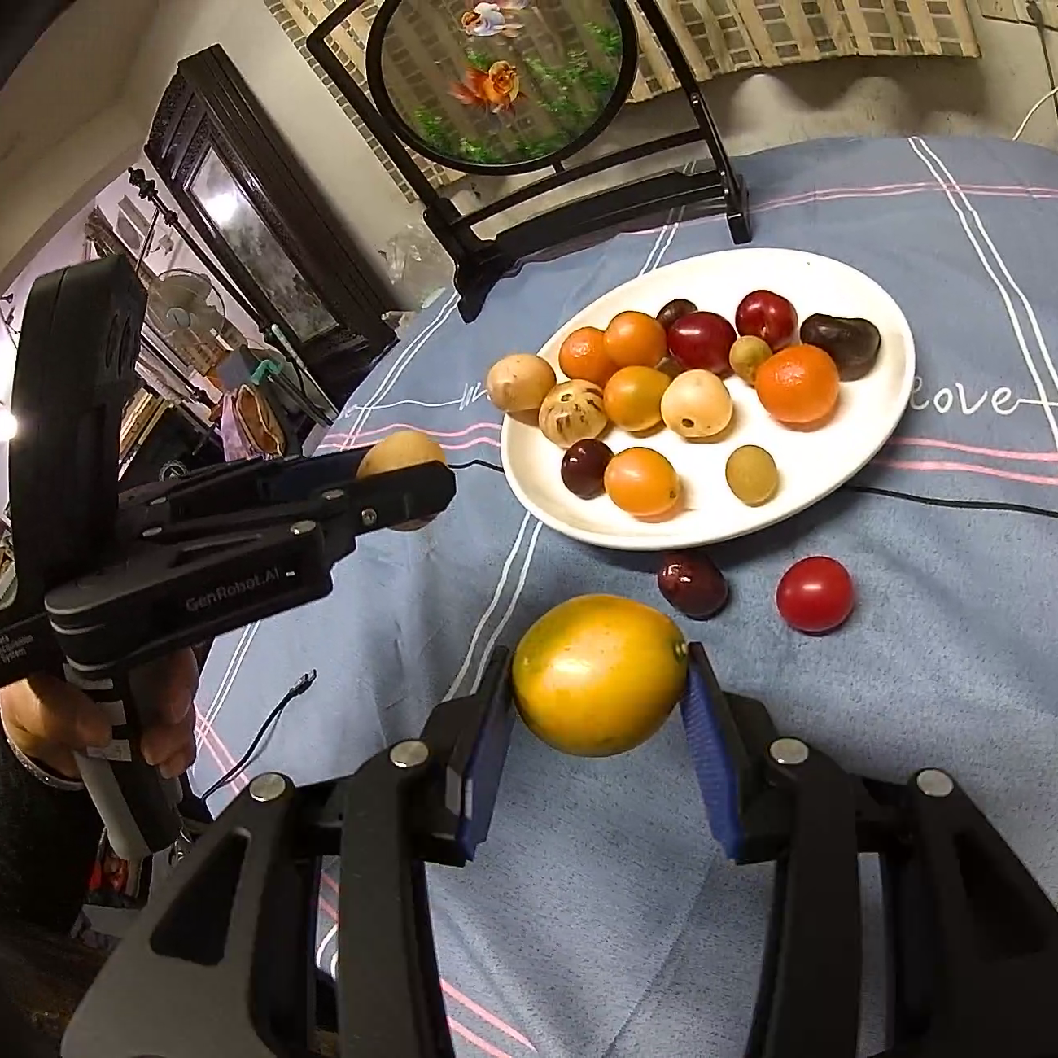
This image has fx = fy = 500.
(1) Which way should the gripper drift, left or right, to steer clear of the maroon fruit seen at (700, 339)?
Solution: left
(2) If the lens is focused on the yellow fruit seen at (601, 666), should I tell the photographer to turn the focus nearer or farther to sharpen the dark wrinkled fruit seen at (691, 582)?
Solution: farther
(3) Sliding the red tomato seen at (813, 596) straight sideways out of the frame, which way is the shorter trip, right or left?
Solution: right
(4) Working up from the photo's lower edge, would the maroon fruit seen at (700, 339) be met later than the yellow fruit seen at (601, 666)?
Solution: yes
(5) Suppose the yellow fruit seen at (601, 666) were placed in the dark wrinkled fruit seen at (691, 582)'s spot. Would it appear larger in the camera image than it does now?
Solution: no
